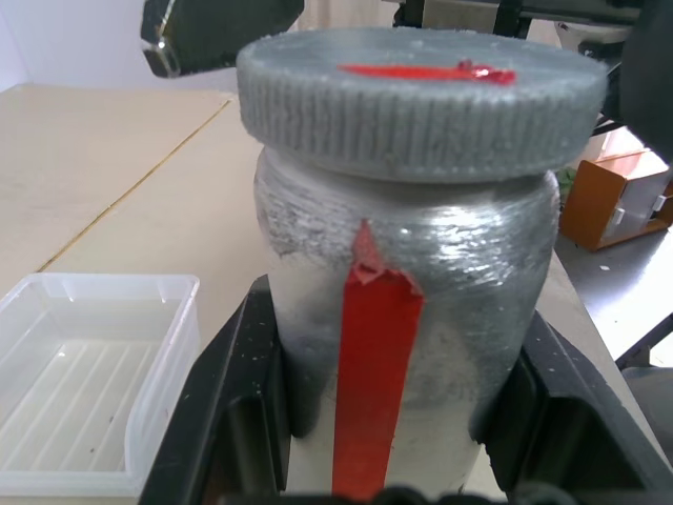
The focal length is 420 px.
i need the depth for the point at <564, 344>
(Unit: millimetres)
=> Roughly 69 millimetres.
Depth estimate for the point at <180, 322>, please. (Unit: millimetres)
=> The point at <180, 322> sits about 210 millimetres away.
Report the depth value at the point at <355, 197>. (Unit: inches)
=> About 2.1 inches from the camera.
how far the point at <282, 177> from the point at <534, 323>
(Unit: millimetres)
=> Somewhere around 51 millimetres.
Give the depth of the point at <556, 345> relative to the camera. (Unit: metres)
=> Somewhere near 0.068 metres.
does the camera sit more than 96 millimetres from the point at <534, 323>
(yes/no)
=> No.
